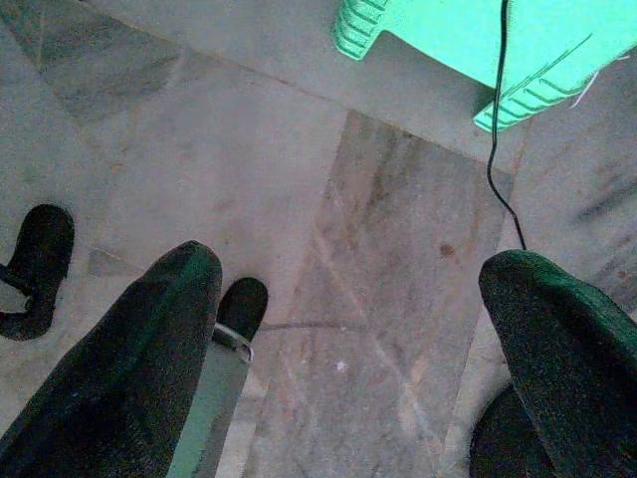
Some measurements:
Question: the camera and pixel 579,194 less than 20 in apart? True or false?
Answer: False

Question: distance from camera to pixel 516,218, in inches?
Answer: ~27.9 in

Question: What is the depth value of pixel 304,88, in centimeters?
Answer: ~66.3 cm

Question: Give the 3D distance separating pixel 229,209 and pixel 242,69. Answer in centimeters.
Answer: ~22.8 cm

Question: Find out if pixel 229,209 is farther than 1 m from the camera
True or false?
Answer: False

